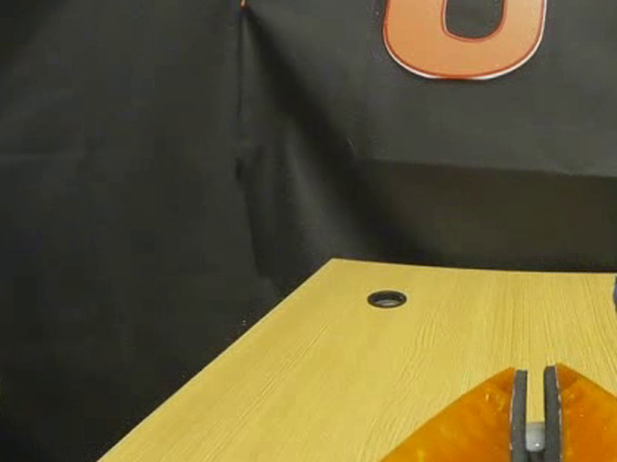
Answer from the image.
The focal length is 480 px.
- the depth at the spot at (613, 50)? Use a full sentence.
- In camera coordinates, the spot at (613, 50) has a depth of 52.5 cm.
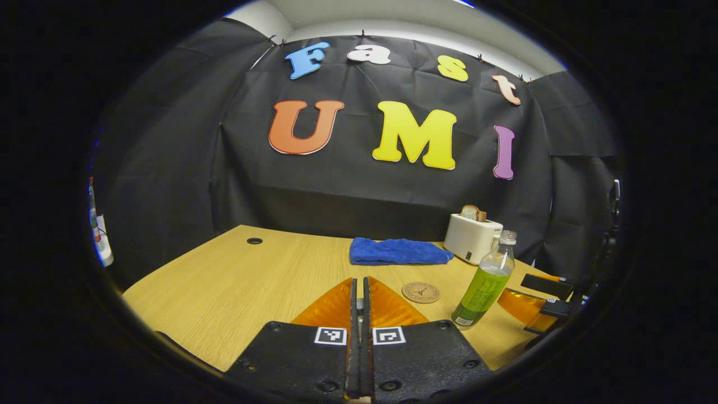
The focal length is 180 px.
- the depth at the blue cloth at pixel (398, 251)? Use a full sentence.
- In camera coordinates, the blue cloth at pixel (398, 251) has a depth of 50.7 cm.
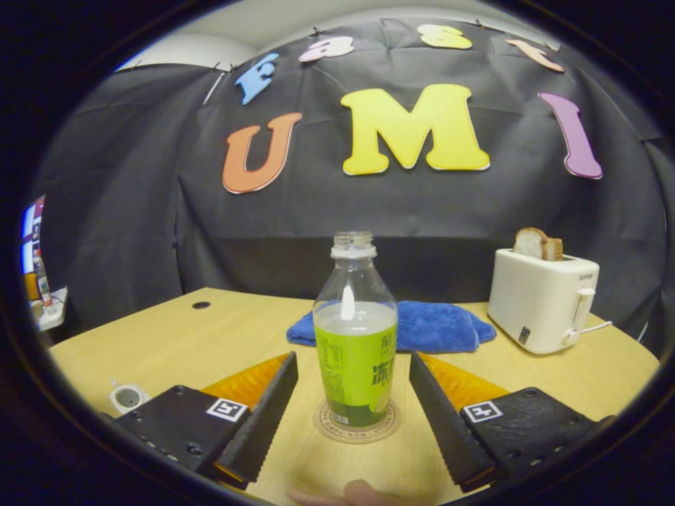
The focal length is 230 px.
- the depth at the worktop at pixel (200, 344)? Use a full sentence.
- In camera coordinates, the worktop at pixel (200, 344) has a depth of 32.2 cm.
